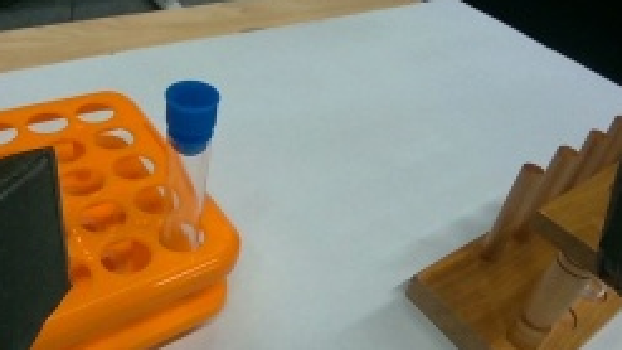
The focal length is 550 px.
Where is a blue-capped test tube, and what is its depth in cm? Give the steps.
Pixel: (192, 96)
Endpoints: (167, 164), (207, 165)
Size in pixels = √((207 − 167)² + (165 − 164)²) = 40 px
Real size ≈ 1.3 cm
Depth = focal length × real size / size in pixels = 550 × 1.3 / 40 = 17.9 cm
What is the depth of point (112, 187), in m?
0.225
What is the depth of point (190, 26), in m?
0.505
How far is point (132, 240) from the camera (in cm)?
20.5
